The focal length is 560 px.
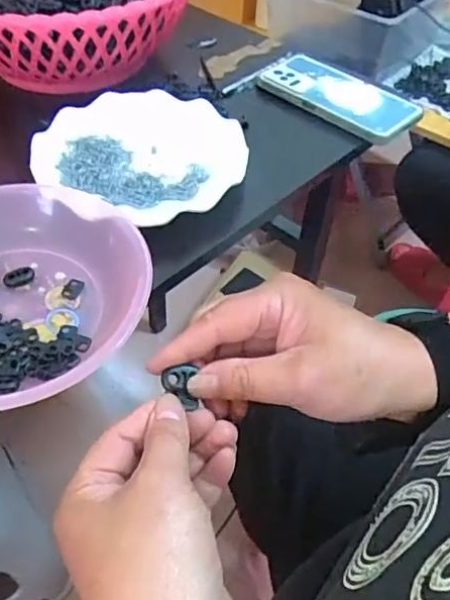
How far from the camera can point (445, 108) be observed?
1022mm

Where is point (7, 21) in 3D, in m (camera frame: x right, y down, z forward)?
(-0.187, -0.239, 0.465)

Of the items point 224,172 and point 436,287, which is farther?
point 436,287

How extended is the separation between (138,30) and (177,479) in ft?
1.442

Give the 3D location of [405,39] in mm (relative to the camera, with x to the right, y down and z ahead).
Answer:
(350, -506, 1095)

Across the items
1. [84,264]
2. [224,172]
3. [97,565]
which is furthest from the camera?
[224,172]

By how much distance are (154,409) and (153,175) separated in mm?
265

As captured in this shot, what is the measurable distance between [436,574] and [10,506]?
2.354 ft

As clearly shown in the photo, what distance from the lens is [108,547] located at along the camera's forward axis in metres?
0.222

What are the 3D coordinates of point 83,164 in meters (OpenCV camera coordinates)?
(-0.124, -0.118, 0.480)

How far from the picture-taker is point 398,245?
4.611 ft

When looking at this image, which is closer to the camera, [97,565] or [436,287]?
[97,565]

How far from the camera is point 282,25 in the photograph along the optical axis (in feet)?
3.469

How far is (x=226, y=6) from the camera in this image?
1377mm

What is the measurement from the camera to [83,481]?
0.841ft

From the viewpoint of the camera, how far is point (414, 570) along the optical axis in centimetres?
18.3

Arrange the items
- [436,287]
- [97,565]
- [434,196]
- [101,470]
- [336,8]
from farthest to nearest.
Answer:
1. [436,287]
2. [434,196]
3. [336,8]
4. [101,470]
5. [97,565]

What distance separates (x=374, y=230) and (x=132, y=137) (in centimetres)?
101.0

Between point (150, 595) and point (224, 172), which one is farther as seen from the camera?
point (224, 172)

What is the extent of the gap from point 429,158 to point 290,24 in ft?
1.196

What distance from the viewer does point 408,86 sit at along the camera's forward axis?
1.059m

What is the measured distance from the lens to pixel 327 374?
27.4 cm

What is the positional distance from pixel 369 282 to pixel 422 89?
489 mm
